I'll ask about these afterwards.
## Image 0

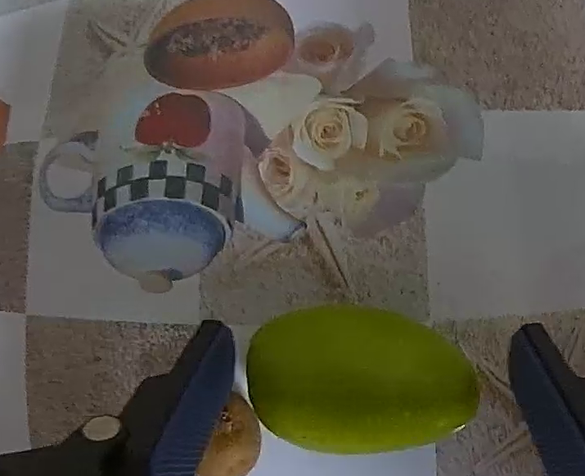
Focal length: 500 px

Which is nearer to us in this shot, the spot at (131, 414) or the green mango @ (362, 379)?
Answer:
spot at (131, 414)
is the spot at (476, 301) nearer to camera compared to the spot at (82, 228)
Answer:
Yes
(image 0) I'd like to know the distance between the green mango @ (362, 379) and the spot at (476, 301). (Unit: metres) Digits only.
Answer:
0.048
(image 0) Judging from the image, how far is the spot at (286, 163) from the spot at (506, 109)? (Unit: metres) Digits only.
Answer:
0.070
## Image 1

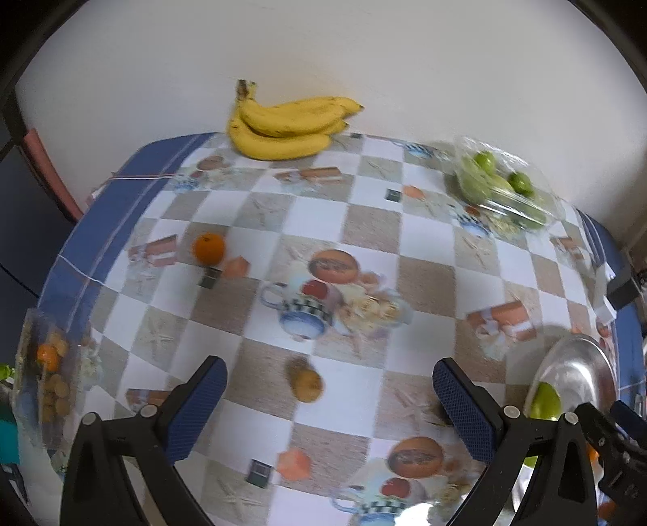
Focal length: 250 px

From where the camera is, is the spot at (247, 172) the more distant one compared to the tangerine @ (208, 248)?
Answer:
Yes
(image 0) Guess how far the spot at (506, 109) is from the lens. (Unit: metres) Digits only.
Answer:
0.140
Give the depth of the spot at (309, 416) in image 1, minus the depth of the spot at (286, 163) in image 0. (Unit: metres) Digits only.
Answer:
0.040
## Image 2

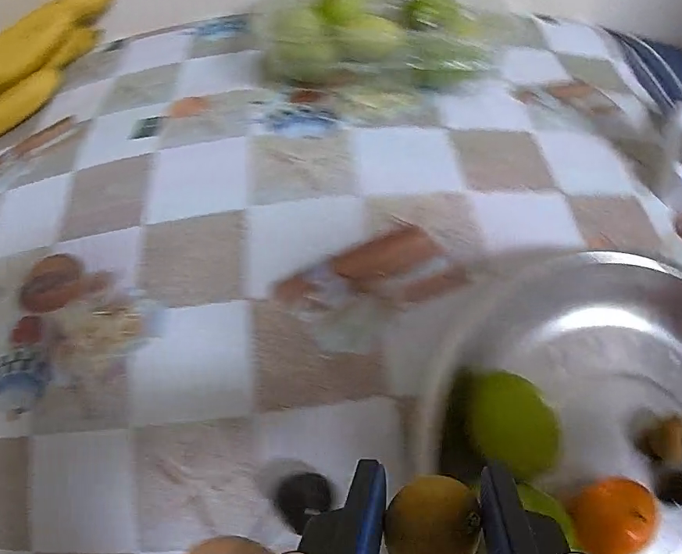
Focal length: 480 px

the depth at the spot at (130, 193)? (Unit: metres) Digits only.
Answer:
0.295
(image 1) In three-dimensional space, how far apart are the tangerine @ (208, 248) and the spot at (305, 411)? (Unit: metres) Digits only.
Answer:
0.188
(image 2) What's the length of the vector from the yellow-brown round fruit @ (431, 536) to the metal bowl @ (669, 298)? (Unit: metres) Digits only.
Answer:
0.217
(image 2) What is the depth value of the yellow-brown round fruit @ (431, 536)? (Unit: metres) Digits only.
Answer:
0.102
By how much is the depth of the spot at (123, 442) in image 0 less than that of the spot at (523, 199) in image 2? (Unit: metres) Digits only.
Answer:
0.211
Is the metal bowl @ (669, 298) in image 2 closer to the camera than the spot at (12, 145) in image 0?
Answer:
No
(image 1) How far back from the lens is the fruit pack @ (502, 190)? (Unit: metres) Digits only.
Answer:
0.254
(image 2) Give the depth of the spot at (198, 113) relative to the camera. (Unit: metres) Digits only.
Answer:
0.334
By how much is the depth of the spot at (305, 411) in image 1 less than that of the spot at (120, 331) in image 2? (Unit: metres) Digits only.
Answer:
0.053
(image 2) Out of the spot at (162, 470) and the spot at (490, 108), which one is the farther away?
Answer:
spot at (490, 108)
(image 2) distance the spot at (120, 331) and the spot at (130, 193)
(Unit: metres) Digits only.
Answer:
0.099
